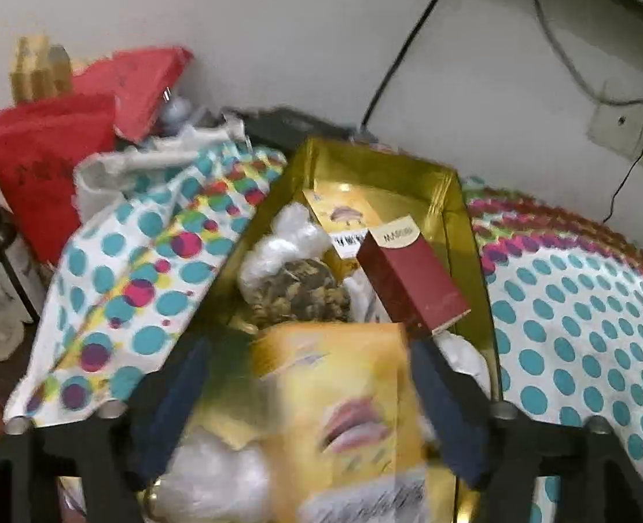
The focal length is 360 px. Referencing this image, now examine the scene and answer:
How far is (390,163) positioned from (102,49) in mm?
570

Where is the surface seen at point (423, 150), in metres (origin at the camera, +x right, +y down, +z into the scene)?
(0.143, -0.152, 0.462)

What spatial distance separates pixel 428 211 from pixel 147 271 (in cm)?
27.4

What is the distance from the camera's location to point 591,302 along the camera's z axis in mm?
290

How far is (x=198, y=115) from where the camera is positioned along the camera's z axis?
1.578ft

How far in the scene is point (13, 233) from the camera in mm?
281

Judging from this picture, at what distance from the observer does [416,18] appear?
35.3 cm

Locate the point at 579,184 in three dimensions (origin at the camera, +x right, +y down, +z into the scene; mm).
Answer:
(376, -105, 407)

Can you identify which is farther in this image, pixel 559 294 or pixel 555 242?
pixel 555 242

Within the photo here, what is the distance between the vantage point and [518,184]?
1.451ft

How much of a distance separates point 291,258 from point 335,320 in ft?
0.165

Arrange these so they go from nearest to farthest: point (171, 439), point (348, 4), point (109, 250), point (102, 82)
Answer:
point (171, 439) < point (109, 250) < point (348, 4) < point (102, 82)

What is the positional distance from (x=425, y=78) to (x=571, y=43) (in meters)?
0.212

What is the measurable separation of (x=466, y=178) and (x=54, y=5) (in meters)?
0.853

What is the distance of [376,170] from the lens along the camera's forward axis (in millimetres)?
350

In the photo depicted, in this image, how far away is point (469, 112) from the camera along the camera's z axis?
0.409 metres

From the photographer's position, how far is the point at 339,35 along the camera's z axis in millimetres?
395

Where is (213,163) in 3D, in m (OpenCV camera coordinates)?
(-0.119, -0.107, 0.367)

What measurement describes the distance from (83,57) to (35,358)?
579mm

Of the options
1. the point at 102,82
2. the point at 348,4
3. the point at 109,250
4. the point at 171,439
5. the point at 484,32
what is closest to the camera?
the point at 171,439

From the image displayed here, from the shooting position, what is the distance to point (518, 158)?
0.422 meters

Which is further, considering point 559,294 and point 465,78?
point 465,78

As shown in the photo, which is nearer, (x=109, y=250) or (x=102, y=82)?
(x=109, y=250)
